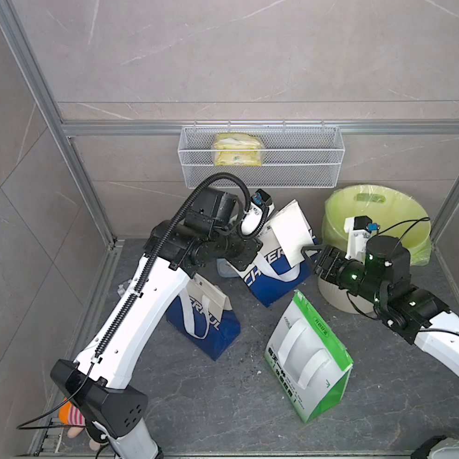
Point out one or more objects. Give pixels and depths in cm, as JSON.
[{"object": "yellow wet wipes pack", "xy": [230, 149], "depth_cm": 88.8}]
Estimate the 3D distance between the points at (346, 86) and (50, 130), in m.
0.796
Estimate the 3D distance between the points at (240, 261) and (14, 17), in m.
0.740
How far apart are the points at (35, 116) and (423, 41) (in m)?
0.966
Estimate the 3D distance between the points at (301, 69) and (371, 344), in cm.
75.1
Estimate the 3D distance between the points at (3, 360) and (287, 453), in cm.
68.1
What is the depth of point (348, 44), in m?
0.793
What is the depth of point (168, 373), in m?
0.912
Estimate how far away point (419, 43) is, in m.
0.793
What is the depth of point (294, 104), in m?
0.901
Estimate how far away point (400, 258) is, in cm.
53.5
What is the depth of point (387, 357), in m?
0.938
